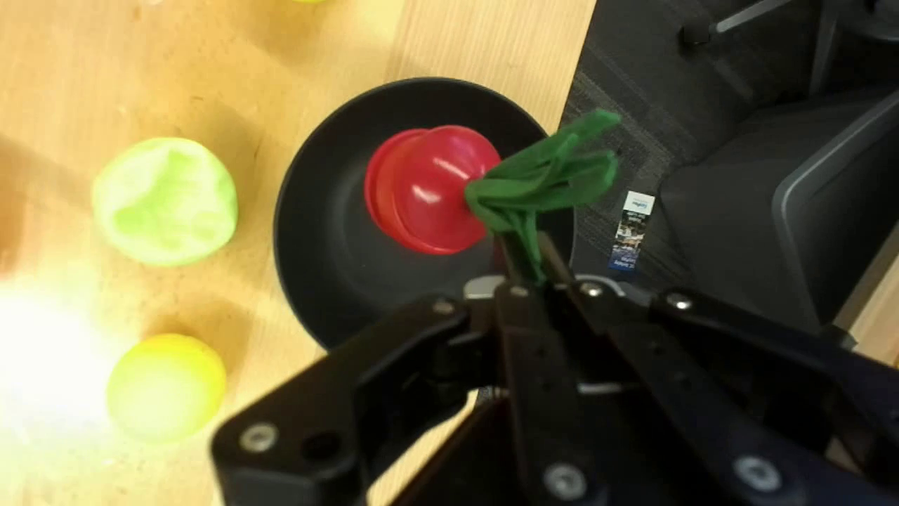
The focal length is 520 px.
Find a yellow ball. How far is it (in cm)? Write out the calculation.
Position in the image: (166, 378)
Endpoints: (140, 439), (191, 337)
Apparent span = √((191 − 140)² + (439 − 337)²) = 114 px
Physical span ≈ 5.9 cm
Distance from the camera = focal length × physical span ÷ apparent span = 520 × 5.9 ÷ 114 = 26.9 cm
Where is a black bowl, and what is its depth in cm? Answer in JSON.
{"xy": [351, 275], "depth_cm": 33.2}
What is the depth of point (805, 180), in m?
0.984
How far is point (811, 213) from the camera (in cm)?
100.1
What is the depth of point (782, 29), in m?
1.422
